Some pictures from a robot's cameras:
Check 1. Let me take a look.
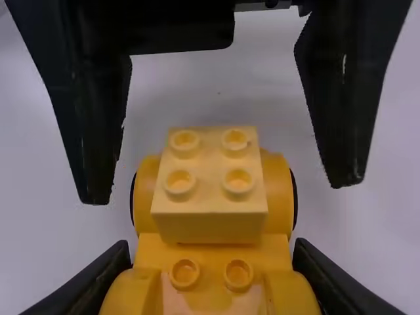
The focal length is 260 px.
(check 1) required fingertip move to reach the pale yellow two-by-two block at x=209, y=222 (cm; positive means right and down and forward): -0.1, -2.7, -1.5
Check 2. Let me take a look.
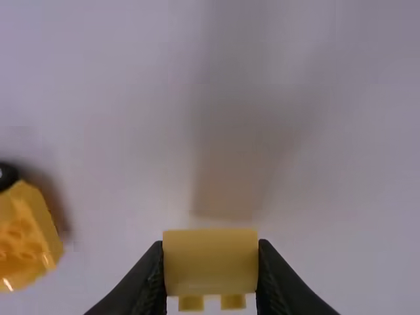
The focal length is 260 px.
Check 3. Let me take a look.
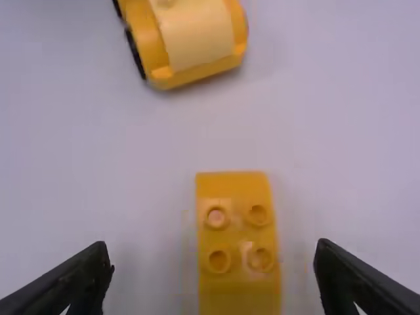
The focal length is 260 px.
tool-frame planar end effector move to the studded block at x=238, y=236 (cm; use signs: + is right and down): 1.0, -0.5
